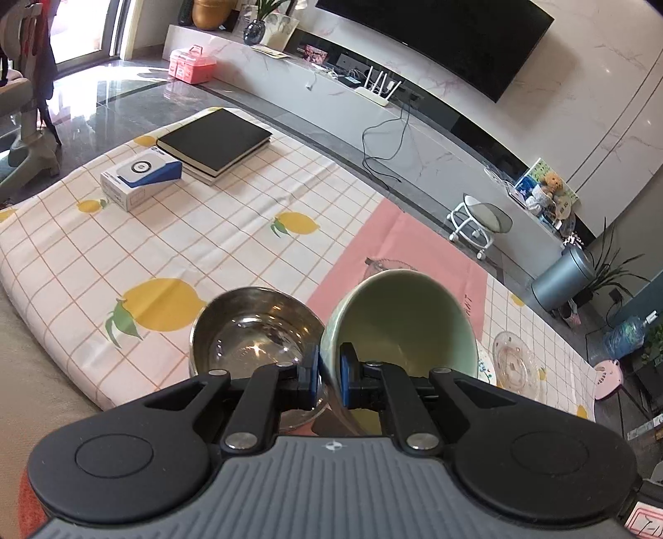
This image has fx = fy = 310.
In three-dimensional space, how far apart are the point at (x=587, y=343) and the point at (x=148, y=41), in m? 3.990 meters
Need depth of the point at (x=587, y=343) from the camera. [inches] 63.9 inches
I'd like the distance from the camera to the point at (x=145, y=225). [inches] 14.5 inches
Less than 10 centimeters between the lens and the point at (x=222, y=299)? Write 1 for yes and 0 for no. 0
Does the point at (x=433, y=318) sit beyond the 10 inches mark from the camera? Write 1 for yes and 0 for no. 0
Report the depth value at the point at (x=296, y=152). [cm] 63.0 centimeters
